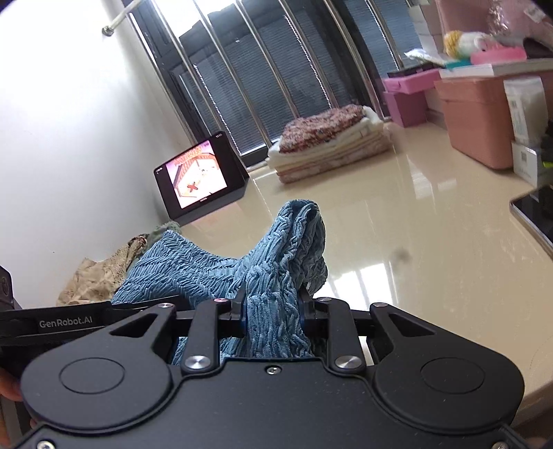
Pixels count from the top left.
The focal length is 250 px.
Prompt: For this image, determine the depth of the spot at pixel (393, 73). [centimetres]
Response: 56.1 cm from the camera.

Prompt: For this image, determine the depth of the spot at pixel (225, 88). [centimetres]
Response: 80.9 cm from the camera.

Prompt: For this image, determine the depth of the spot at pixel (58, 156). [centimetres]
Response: 50.0 cm from the camera.

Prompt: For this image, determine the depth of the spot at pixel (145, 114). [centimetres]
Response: 85.5 cm from the camera.

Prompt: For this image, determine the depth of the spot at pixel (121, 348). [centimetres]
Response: 5.4 cm from the camera.

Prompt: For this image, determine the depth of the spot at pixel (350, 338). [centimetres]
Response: 6.6 cm from the camera.

